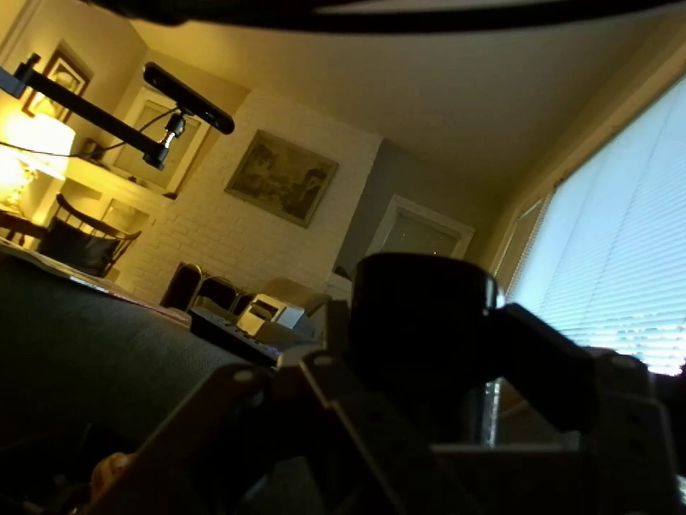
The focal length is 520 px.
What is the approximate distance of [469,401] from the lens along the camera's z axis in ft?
0.482

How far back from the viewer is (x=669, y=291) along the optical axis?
4.474ft

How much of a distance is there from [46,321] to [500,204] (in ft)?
13.084

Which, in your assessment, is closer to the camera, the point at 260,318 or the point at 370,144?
the point at 260,318

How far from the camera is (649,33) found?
232.4 centimetres

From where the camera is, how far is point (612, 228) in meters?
1.977

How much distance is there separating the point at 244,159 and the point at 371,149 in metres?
0.983

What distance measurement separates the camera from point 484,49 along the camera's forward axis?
2782 mm

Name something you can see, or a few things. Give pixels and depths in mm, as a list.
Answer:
- remote (231,334): 591 mm

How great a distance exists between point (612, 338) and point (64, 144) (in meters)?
4.252

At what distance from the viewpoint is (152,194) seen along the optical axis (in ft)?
13.627

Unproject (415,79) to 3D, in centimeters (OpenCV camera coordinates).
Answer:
(44.4, -109.3, 324.4)

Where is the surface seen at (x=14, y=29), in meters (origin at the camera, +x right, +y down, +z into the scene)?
(-2.076, -1.440, 3.282)

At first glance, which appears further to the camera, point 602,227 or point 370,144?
point 370,144

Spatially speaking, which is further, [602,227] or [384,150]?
[384,150]

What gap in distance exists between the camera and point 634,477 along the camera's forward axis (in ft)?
0.259

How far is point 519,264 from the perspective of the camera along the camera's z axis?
10.211 feet

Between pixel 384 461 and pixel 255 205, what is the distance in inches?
157.92
